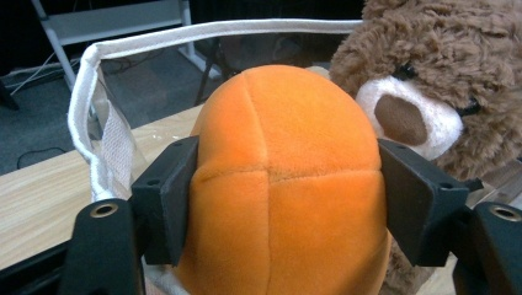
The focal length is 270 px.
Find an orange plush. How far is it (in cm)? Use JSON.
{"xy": [287, 236], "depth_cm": 7.8}
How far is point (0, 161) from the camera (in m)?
1.149
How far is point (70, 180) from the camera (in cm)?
35.0
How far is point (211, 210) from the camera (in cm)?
7.8
